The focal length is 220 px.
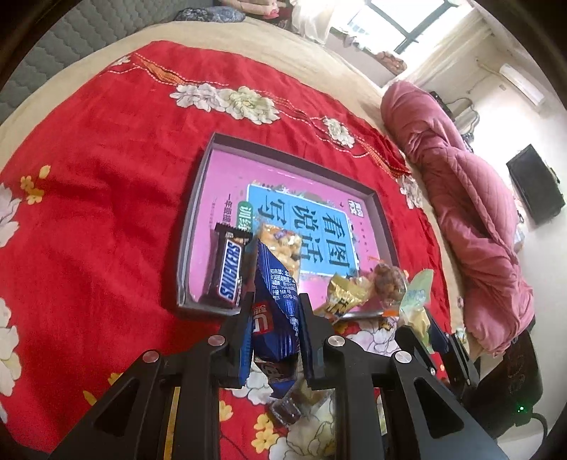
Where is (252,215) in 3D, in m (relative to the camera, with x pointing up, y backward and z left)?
(0.032, -0.260, 0.032)

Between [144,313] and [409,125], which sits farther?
[409,125]

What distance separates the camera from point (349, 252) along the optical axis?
310 mm

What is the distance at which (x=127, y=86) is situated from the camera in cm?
23.6

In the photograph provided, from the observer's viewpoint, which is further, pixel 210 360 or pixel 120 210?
pixel 120 210

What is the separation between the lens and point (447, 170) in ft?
1.886

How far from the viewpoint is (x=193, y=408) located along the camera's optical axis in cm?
4.5

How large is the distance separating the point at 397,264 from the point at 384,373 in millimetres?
290

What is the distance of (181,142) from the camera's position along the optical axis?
9.83 inches

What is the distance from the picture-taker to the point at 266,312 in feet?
0.318

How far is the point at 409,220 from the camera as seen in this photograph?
45.5 cm

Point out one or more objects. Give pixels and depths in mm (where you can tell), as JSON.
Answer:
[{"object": "red bedspread", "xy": [106, 176], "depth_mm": 174}, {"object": "blue snack packet", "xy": [276, 283], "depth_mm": 107}, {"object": "tray", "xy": [198, 197]}]

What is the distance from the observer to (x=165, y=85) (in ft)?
0.929

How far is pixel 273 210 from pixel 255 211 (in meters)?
0.025

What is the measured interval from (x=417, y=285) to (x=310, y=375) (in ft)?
0.559

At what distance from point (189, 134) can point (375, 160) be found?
1.436 feet

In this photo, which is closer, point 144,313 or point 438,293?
point 144,313

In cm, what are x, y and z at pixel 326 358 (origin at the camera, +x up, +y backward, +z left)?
(-4.4, -7.3, -1.8)
